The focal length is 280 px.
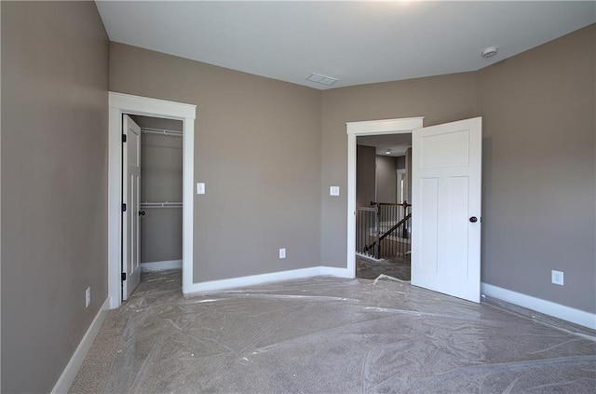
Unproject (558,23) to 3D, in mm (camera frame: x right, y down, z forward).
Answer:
(2192, -1459, 2320)

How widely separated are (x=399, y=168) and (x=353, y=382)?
32.4 ft

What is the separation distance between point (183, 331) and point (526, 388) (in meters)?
2.34

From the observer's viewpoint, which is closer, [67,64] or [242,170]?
[67,64]

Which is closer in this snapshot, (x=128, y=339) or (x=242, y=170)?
(x=128, y=339)

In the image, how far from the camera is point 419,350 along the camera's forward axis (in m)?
1.97

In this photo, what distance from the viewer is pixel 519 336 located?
2.18 metres

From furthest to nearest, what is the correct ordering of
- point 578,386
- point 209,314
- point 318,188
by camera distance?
point 318,188
point 209,314
point 578,386

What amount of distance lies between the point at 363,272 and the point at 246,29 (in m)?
3.40

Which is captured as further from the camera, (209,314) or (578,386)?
(209,314)

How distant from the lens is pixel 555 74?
2.56m

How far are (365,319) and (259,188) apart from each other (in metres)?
1.88

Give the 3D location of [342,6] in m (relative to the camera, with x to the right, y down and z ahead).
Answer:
(0.34, -1.48, 2.14)

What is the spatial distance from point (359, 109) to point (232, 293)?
9.12 feet

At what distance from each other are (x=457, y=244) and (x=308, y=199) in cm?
183

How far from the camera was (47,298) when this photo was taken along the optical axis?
137 cm

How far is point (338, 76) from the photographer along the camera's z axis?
3404 millimetres

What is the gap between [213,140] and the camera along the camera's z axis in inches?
123

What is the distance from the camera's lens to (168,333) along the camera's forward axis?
2.18 metres

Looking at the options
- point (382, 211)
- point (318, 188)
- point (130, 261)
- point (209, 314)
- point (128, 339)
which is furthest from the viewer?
point (382, 211)

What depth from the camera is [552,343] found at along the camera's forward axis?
208 centimetres

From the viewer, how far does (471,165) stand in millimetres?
2914

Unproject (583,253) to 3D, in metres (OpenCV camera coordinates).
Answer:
(2.48, 0.49, 2.40)
